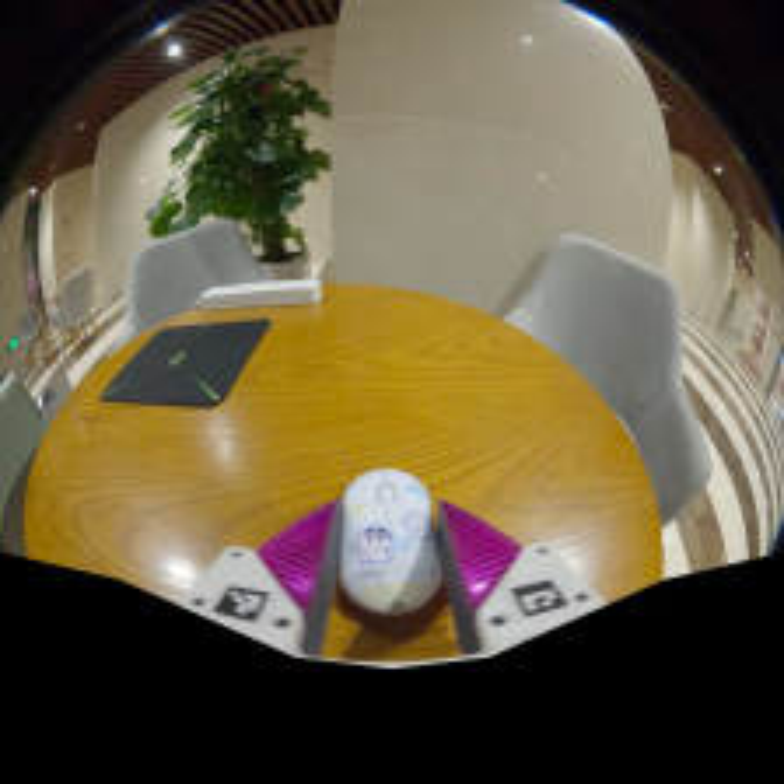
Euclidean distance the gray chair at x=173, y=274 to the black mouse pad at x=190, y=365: 84.2 cm
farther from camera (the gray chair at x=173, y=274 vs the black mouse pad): the gray chair
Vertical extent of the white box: 2.9 cm
